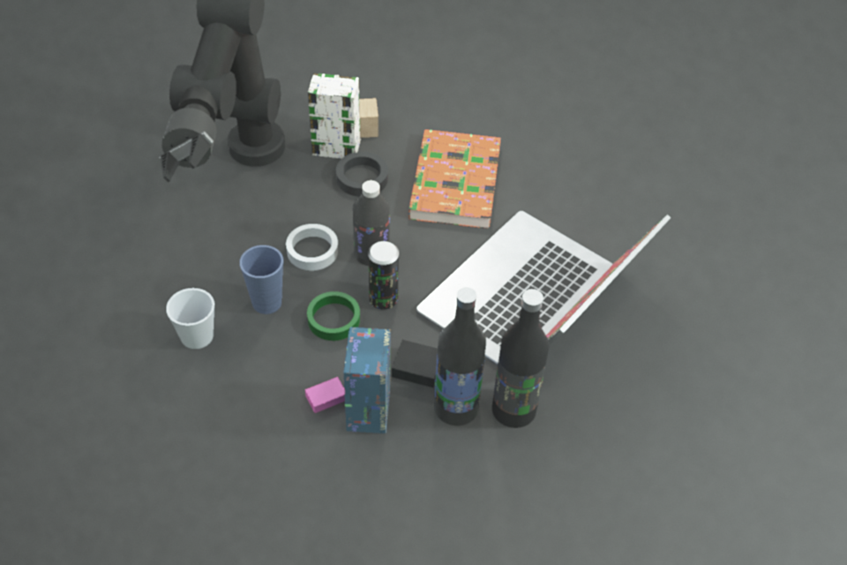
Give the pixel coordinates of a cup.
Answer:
(266,286)

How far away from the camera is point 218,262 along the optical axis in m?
2.015

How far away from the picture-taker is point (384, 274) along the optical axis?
187.1cm

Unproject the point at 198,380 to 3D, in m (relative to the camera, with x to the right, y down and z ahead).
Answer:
(-0.387, 0.167, 1.844)

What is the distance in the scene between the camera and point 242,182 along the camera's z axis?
7.060 ft

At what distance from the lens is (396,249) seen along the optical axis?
6.136 ft

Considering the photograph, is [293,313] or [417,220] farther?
[417,220]

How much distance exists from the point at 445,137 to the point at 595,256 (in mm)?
415

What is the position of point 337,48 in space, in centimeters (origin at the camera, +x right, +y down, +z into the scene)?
(-19.5, -52.8, 243.2)

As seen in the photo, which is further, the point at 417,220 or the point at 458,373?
the point at 417,220

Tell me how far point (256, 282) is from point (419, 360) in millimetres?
313

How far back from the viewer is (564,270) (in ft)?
6.589

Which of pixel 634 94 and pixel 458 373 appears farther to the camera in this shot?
pixel 634 94

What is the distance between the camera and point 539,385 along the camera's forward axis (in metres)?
1.728

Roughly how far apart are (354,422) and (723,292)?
0.745 metres

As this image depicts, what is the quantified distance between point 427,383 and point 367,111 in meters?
0.655

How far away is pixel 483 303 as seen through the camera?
1.954 metres

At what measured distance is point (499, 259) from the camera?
202.2cm
